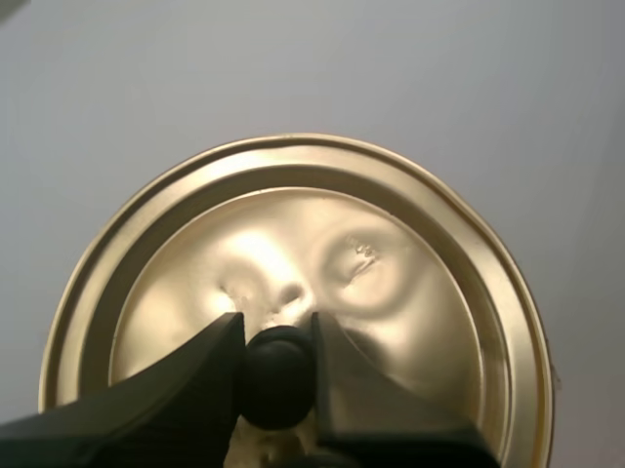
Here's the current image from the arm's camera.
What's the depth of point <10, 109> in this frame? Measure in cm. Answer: 25
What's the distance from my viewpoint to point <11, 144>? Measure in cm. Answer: 25
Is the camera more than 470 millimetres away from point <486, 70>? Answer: Nope.
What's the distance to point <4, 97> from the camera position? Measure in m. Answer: 0.25
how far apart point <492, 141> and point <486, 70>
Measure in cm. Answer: 5
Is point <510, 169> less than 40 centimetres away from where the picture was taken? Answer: Yep.
